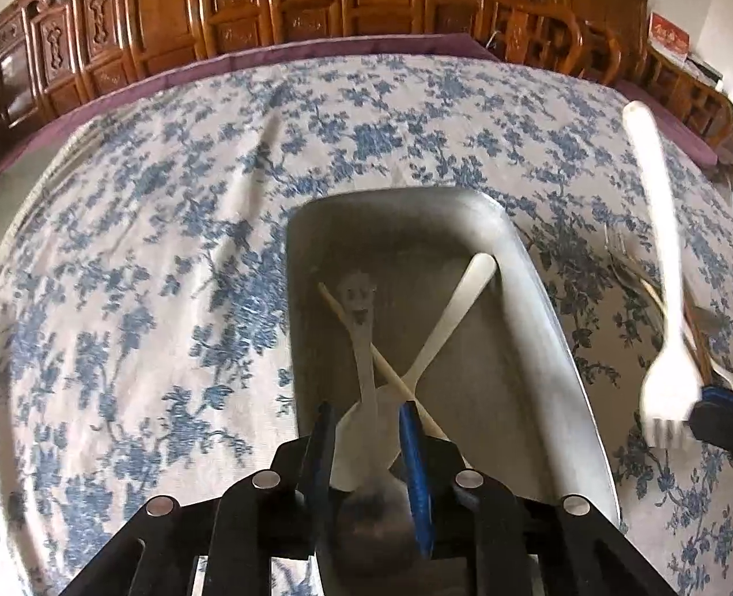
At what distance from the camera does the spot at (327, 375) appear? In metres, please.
I'd estimate 0.186 m.
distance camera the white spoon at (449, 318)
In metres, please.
Around 0.200 m.
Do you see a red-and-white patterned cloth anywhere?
Nope
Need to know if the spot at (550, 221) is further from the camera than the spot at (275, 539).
Yep
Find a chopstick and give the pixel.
(386, 370)
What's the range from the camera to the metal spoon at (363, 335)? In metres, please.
Maybe 0.187 m.
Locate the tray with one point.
(559, 335)
